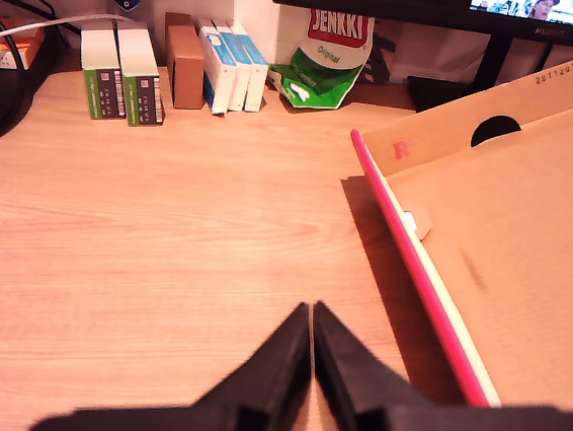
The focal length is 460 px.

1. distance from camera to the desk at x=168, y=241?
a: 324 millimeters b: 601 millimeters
a: 324 millimeters
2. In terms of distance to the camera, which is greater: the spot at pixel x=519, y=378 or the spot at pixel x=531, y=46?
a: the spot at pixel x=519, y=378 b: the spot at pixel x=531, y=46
b: the spot at pixel x=531, y=46
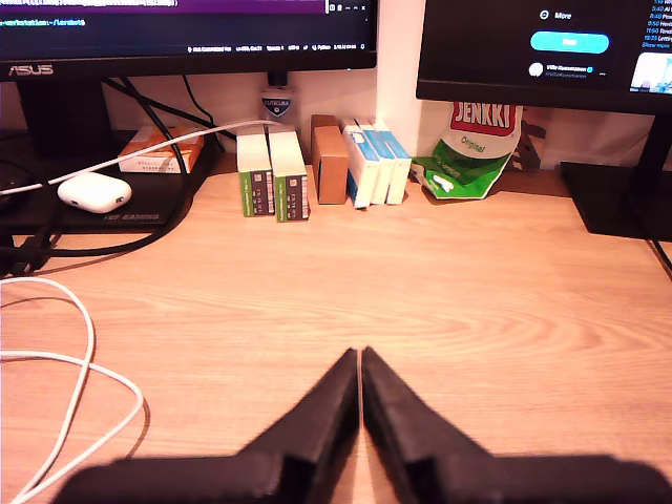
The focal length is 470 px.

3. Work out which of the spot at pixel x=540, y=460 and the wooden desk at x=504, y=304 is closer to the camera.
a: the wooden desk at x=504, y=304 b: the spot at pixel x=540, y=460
b: the spot at pixel x=540, y=460
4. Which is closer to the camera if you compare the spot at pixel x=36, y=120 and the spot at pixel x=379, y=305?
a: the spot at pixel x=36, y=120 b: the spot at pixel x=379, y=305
b: the spot at pixel x=379, y=305
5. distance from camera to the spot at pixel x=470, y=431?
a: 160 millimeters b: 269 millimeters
b: 269 millimeters
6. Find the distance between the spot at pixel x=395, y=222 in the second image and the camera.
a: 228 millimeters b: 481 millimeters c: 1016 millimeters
b: 481 millimeters
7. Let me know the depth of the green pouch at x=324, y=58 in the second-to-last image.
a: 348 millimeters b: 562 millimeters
b: 562 millimeters
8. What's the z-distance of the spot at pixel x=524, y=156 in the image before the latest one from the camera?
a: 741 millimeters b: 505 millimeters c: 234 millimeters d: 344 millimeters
d: 344 millimeters
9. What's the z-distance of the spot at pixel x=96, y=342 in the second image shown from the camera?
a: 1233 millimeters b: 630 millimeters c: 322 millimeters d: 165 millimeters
c: 322 millimeters
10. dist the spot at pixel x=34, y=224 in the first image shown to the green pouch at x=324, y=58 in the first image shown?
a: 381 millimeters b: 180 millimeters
a: 381 millimeters
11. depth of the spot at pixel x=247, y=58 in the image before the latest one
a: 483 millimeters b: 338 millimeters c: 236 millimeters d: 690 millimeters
a: 483 millimeters
